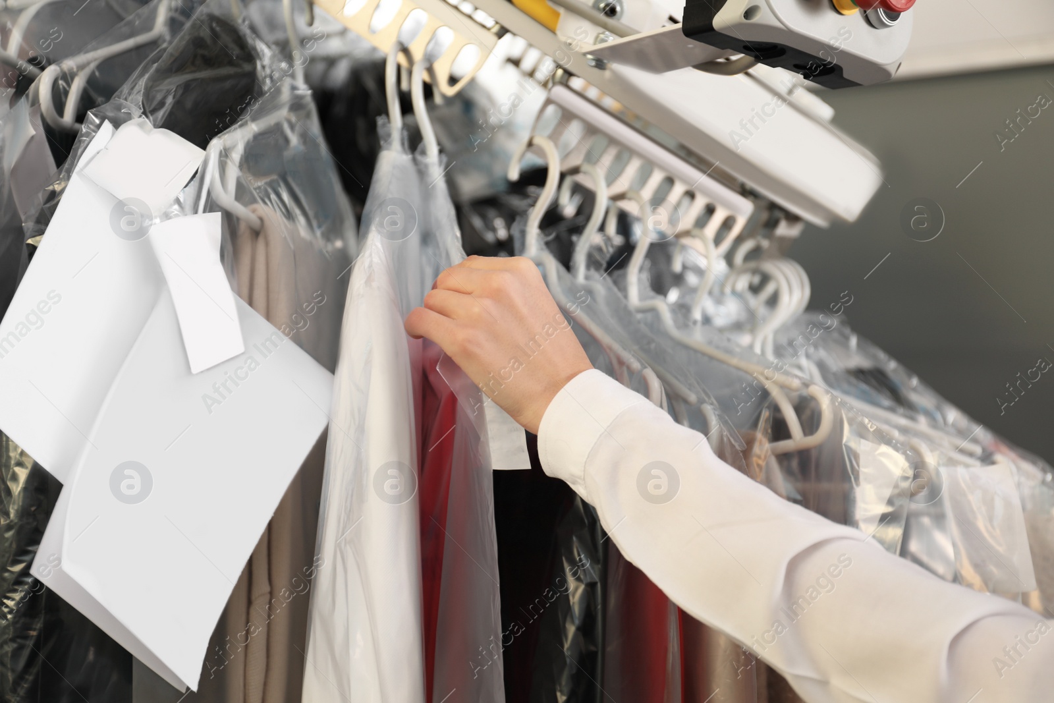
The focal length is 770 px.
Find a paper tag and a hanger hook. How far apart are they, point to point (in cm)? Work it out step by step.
Paper tag: pixel (198, 286), depth ≈ 47.2 cm
Hanger hook: pixel (545, 191), depth ≈ 63.4 cm
Difference across the image ≈ 23.4 cm
Depth difference = 63.4 − 47.2 = 16.2 cm
Total distance = √(difference across the image² + depth difference²) = √(23.4² + 16.2²) = 28.5 cm
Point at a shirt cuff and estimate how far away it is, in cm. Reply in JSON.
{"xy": [580, 423], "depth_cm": 46.8}
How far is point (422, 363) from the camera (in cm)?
56.2
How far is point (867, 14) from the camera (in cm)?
45.3
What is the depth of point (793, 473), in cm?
59.6
